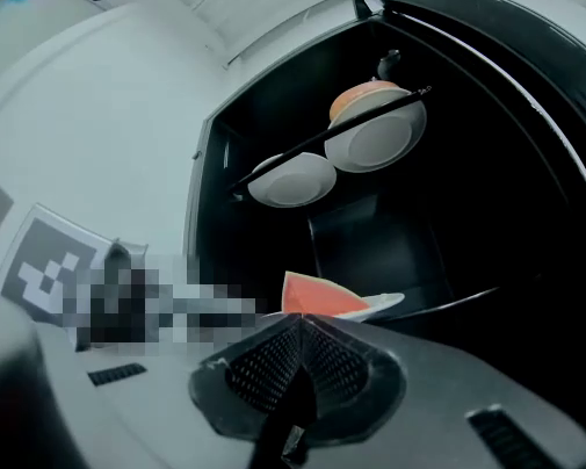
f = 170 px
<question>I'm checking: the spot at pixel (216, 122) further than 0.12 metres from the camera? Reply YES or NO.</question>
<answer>YES</answer>
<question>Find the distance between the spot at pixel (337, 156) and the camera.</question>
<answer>About 0.234 metres</answer>
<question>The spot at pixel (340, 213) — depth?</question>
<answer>About 0.424 metres</answer>
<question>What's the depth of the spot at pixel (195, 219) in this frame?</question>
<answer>About 0.209 metres</answer>
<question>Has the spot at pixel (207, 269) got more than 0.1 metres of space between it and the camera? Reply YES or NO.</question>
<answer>YES</answer>
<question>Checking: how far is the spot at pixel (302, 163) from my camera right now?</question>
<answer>About 0.239 metres</answer>
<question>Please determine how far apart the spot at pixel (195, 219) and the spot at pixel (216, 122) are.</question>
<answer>About 0.196 metres</answer>
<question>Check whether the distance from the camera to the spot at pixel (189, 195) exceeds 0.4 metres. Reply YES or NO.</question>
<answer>NO</answer>
